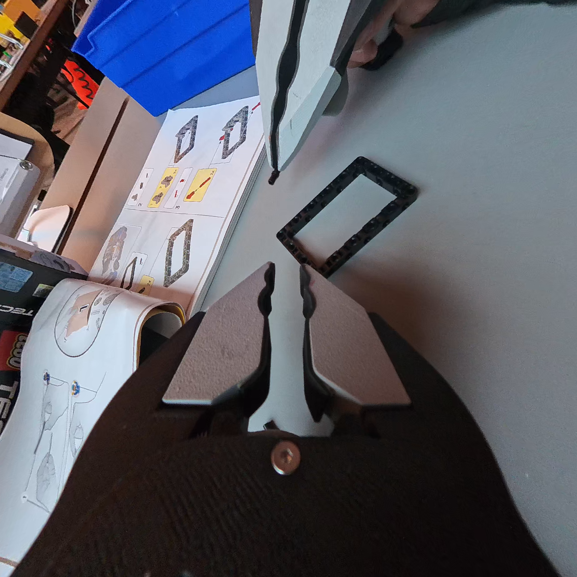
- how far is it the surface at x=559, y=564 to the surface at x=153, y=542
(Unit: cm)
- 15.1 cm
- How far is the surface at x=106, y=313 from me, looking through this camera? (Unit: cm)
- 19.2 cm
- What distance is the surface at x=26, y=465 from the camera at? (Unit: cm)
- 21.7 cm
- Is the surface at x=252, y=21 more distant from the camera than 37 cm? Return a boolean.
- false
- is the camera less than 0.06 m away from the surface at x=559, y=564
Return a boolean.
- false
